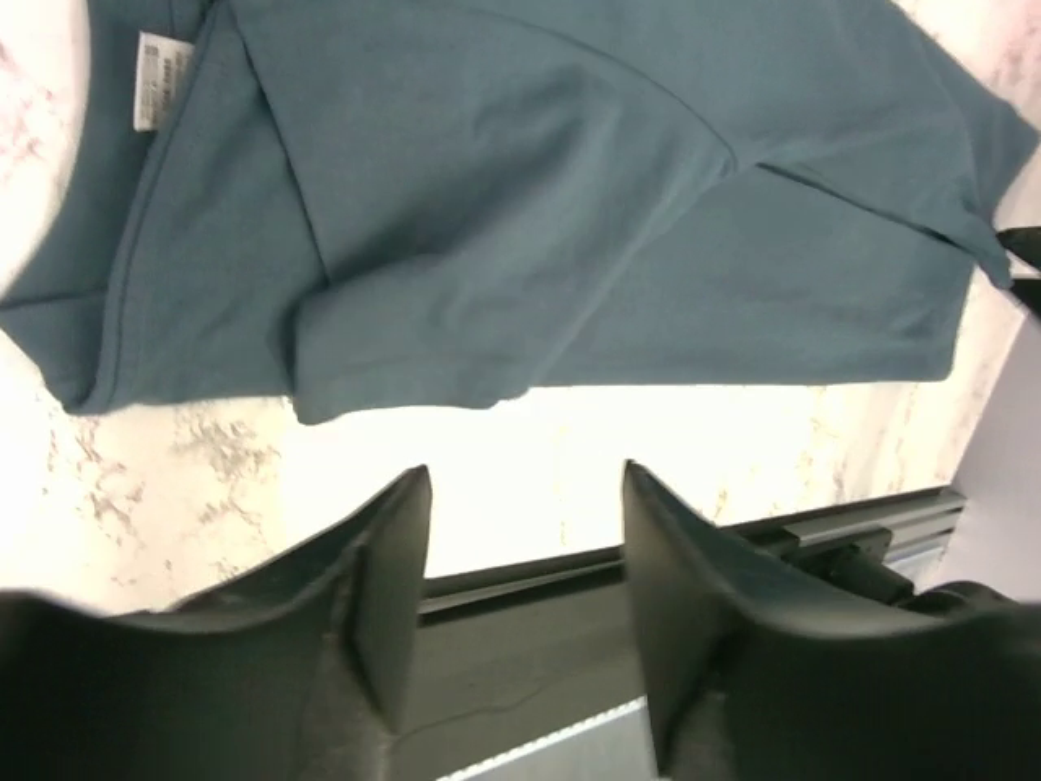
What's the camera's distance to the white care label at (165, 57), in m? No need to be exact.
0.19 m

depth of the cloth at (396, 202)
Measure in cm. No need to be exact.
24 cm

